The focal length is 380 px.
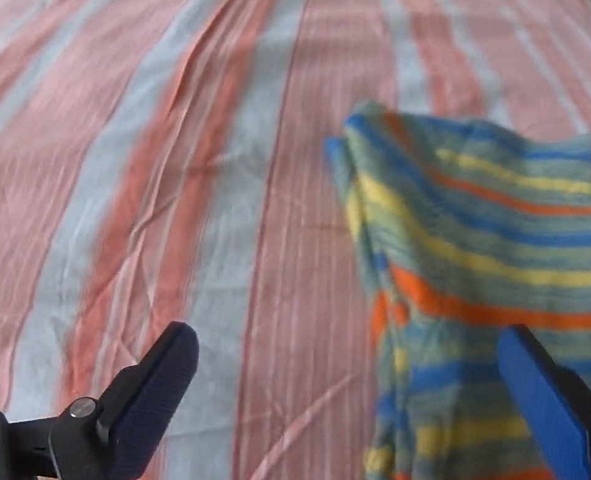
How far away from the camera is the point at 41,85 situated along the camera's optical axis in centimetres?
20.8

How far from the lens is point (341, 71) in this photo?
0.254 metres

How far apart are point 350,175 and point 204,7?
0.211 m

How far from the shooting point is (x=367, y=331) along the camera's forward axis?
162 mm

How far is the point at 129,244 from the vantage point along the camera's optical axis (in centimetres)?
16.5

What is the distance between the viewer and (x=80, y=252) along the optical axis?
0.520 feet

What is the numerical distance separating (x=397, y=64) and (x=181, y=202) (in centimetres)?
20.5

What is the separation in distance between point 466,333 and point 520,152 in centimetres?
16.3

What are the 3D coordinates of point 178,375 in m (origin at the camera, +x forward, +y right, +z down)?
(0.098, -0.033, 0.037)

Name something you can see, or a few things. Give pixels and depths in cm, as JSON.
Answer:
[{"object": "folded knit garment", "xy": [492, 306], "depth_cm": 16.0}, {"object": "bed", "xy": [102, 120], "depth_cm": 19.9}]

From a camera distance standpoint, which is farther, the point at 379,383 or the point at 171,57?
the point at 171,57

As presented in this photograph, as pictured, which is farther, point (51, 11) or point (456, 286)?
point (51, 11)

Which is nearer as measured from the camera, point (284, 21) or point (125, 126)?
point (125, 126)

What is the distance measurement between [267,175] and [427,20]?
28.0 cm

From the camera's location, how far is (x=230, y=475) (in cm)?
12.4

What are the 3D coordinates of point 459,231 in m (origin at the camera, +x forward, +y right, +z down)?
(0.183, 0.084, -0.003)

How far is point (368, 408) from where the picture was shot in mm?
145

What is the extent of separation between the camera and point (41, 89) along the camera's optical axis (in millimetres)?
206
